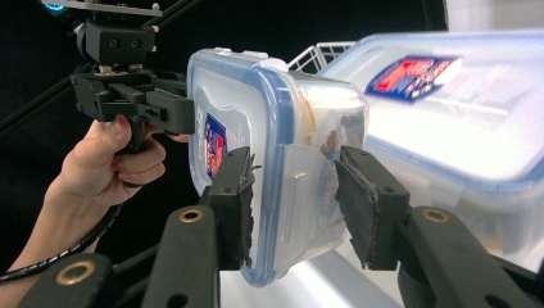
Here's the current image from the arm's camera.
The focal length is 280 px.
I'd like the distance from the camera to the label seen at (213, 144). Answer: 17.5 centimeters
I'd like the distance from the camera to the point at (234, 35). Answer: 121.1 centimeters
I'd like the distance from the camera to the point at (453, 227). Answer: 6.6 centimeters
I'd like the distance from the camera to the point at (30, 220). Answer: 101.9 centimeters
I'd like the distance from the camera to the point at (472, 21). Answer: 146.7 centimeters
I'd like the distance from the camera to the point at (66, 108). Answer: 95.9 centimeters
